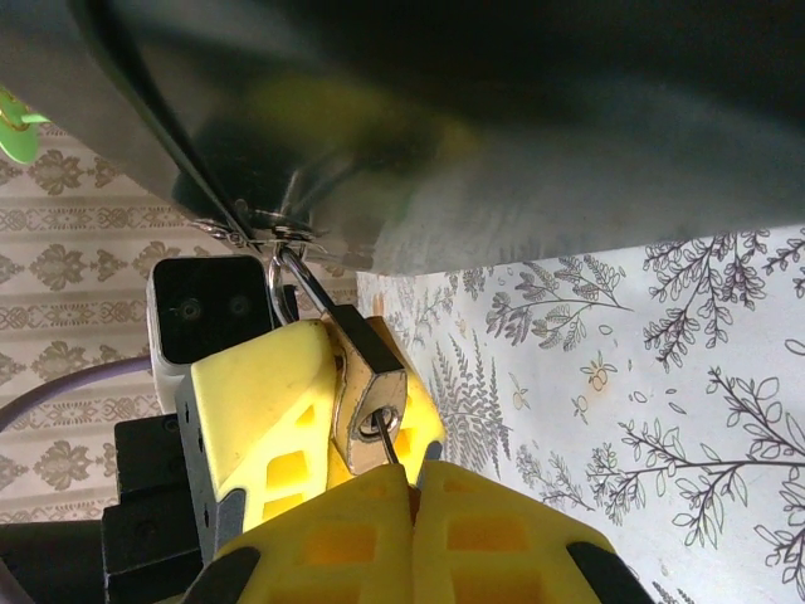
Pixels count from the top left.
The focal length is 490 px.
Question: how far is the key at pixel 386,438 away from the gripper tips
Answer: 0.02 meters

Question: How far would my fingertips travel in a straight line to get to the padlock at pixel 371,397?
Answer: 0.02 meters

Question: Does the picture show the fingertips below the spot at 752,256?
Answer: yes

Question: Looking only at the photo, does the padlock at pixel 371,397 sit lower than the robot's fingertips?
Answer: no

